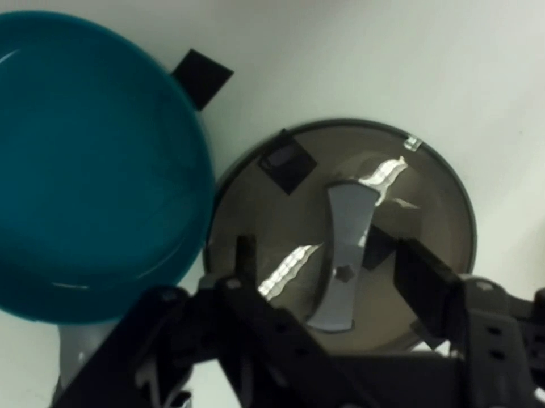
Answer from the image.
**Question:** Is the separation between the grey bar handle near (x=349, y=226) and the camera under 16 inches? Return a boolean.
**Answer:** true

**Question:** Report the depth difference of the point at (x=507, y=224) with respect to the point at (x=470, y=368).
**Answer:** It's 3.9 inches deeper.

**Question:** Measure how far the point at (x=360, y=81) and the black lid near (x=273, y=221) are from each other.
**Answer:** Around 2.5 inches, point to point.

